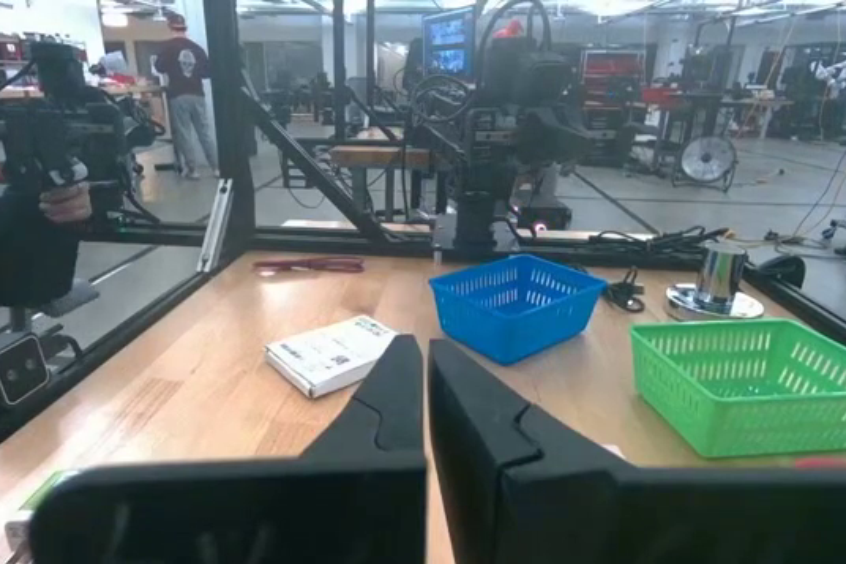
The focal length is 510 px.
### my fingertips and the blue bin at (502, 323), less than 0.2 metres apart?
no

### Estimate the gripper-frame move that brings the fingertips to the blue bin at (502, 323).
0.086 metres to the right, then 0.138 metres down, then 0.315 metres forward

